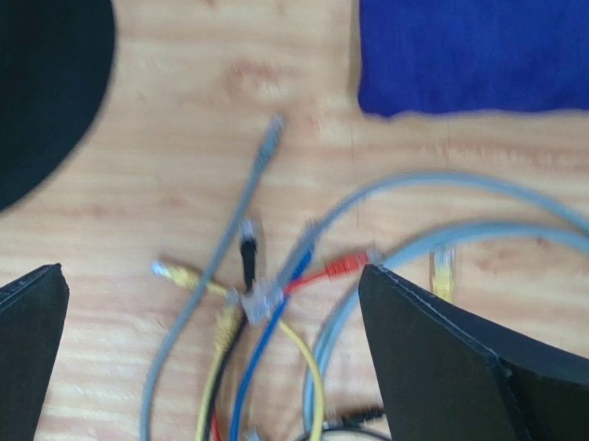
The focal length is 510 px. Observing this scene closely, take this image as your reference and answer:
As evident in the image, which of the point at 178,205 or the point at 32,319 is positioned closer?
the point at 32,319

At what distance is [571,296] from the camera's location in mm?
406

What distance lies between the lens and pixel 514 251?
1.326ft

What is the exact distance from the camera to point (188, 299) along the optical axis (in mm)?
392

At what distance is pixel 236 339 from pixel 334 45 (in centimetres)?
23.9

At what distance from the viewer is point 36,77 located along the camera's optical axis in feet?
1.114

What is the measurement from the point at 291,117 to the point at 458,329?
0.315 metres

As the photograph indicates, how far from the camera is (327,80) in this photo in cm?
39.8

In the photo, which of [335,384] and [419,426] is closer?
[419,426]

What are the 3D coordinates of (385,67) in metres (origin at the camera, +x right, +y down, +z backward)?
(0.063, -0.109, -0.373)

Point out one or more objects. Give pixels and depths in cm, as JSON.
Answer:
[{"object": "folded blue cloth", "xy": [490, 22], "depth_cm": 37.8}]

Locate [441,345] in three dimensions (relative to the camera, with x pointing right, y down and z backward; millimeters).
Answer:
(27, 24, -101)

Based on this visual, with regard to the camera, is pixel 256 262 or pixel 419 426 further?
pixel 256 262

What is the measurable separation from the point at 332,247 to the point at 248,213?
70 mm

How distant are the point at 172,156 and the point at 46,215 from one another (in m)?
0.114

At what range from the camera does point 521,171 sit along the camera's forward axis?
0.405 m

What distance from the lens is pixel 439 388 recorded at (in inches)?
3.98

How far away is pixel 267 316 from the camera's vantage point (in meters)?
0.391
